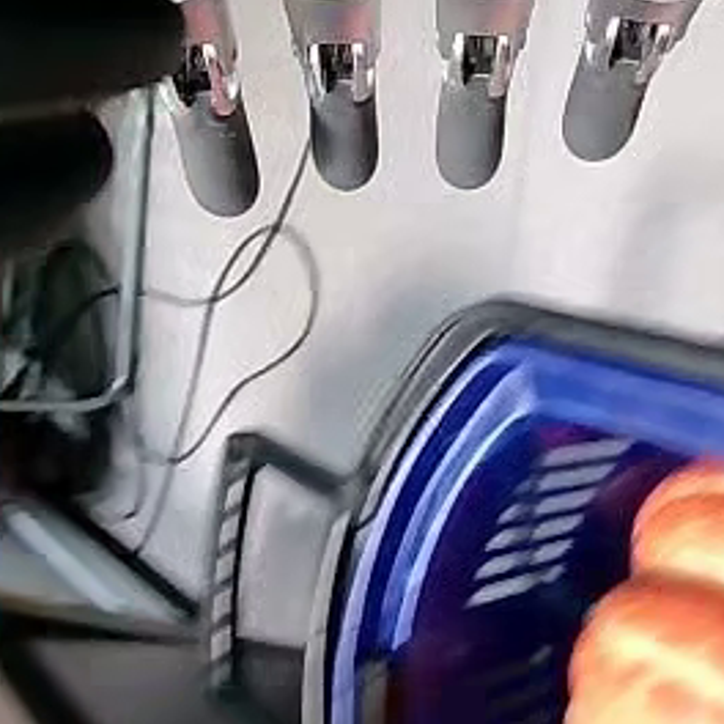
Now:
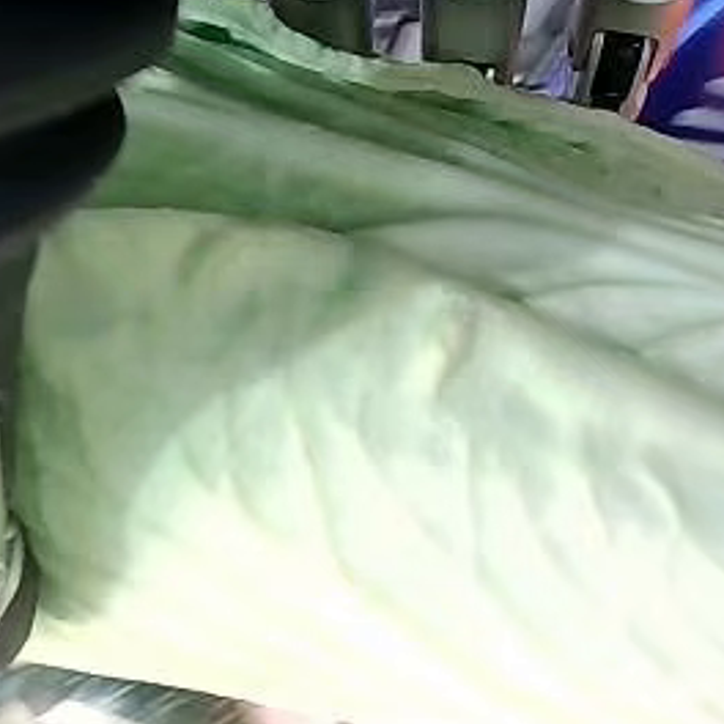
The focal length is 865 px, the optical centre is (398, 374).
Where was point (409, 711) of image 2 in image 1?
out of view
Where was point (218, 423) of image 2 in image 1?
out of view
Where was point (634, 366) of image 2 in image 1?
out of view
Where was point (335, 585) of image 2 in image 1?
out of view
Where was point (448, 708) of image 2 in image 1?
out of view
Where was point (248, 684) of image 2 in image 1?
out of view
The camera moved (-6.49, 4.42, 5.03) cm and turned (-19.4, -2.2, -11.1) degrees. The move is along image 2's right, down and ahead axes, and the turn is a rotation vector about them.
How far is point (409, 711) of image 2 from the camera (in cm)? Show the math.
In image 1: out of view, so can't triangulate
Depth by eye ≈ 11.1 cm
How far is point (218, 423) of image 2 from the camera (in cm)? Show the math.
In image 1: out of view, so can't triangulate
Depth by eye ≈ 9.2 cm
